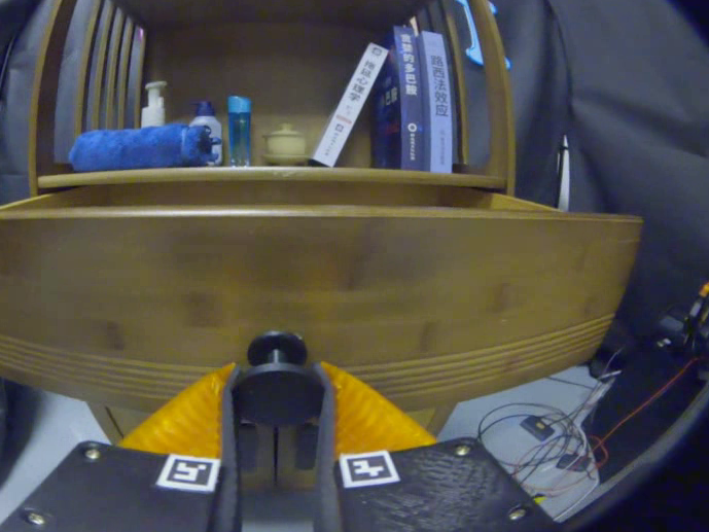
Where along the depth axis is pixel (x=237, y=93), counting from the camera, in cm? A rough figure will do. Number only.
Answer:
54
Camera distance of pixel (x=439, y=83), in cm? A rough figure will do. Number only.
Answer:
40
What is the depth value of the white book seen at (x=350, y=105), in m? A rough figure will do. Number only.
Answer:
0.45
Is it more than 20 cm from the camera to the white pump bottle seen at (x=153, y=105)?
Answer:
Yes
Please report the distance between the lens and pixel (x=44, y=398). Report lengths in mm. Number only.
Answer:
568
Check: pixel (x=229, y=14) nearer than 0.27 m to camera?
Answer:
No
